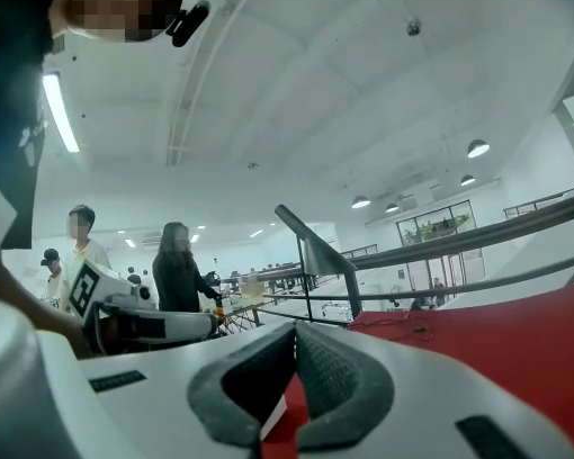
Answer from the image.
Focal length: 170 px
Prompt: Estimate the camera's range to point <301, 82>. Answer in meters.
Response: ~2.222 meters

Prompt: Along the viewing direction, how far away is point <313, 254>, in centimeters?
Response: ~48.3 centimeters

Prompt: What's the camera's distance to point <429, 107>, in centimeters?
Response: ~241.5 centimeters

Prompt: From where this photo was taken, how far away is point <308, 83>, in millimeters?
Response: ~2256 millimeters

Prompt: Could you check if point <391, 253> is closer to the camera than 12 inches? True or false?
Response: false

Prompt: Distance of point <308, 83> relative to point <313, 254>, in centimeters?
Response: ~300.4 centimeters

